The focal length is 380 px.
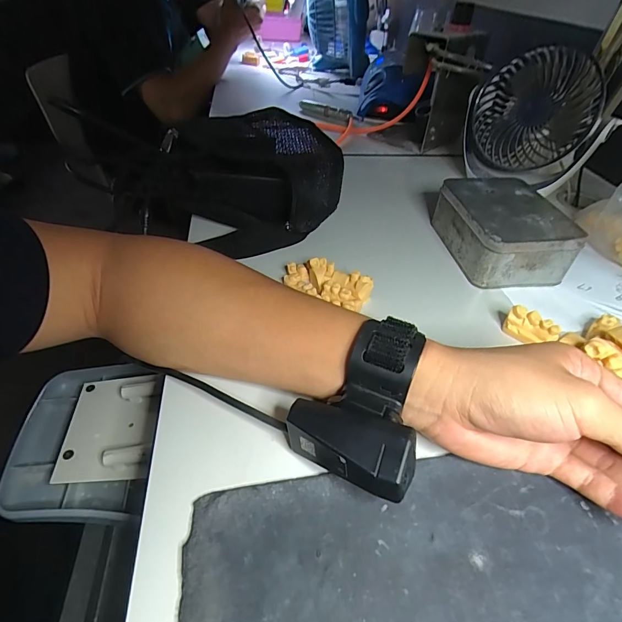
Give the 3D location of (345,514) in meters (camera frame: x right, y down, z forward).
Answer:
(0.019, 0.109, 0.203)

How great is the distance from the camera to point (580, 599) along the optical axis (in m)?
0.18

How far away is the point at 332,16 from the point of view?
83.3 cm

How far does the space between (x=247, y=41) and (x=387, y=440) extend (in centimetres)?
101.2

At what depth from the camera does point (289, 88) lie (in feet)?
2.76

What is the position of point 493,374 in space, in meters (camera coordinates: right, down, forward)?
(0.092, 0.032, 0.192)

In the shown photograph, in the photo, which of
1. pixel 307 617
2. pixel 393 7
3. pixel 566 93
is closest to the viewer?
pixel 307 617

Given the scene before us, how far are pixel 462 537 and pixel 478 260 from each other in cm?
23.2

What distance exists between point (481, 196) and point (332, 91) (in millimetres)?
578

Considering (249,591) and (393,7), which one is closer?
(249,591)

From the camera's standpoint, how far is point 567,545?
0.648 ft

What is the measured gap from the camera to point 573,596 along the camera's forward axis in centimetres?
18.2

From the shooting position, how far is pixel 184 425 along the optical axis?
0.794 ft

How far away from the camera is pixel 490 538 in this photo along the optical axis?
0.20m

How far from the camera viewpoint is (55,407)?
1.125 ft

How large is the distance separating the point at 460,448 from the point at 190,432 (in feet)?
0.53

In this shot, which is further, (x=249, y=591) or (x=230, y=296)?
(x=230, y=296)

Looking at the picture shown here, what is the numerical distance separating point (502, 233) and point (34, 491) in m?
0.43

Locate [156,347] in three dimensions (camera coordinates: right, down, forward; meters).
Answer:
(-0.101, 0.024, 0.247)

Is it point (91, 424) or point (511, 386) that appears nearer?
point (511, 386)

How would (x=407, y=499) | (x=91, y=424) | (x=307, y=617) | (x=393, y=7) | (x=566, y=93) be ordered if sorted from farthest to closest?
(x=393, y=7) → (x=566, y=93) → (x=91, y=424) → (x=407, y=499) → (x=307, y=617)

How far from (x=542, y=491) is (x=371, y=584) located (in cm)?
11.3

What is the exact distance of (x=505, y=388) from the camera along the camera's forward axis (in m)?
0.18
